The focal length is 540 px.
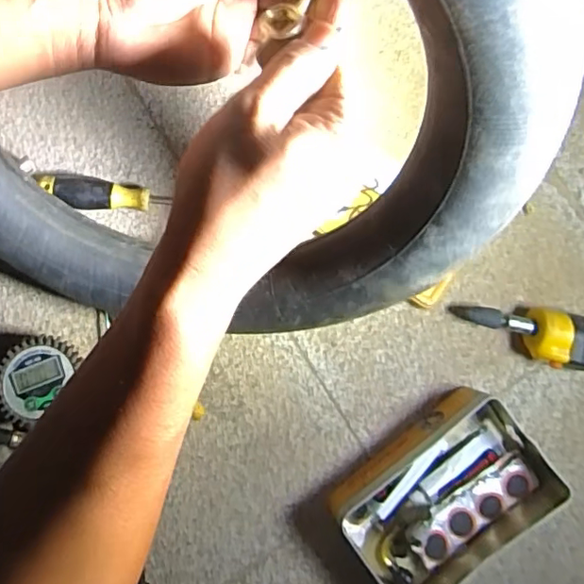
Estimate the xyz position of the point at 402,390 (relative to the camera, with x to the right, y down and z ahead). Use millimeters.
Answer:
(94, 84, 544)

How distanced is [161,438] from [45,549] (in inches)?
2.51

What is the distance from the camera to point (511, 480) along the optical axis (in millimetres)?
542

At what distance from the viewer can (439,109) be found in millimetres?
290

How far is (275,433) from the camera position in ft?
1.721

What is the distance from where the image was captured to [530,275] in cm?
56.5

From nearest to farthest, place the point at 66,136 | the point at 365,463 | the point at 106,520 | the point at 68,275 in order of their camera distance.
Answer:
the point at 106,520 < the point at 68,275 < the point at 66,136 < the point at 365,463

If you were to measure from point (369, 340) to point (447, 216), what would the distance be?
0.746 feet

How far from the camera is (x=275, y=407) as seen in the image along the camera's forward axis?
525mm

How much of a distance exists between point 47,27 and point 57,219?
0.230 m

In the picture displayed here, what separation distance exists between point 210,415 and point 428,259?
26.2cm

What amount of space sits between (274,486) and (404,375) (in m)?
0.154

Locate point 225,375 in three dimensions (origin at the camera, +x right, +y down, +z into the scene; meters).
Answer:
(-0.065, 0.075, 0.518)

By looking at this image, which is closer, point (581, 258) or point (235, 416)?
point (235, 416)

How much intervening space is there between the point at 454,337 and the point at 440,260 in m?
0.209

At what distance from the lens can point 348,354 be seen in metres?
0.538

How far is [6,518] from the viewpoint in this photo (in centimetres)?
24.5

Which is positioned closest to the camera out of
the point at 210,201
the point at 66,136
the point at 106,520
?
the point at 210,201

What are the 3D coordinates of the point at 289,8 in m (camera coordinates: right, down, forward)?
(-0.001, -0.127, 0.228)

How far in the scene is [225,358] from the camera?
518 mm

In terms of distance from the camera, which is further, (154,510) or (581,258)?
(581,258)

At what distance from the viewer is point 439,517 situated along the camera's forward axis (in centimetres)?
53.4

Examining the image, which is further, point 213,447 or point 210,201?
point 213,447
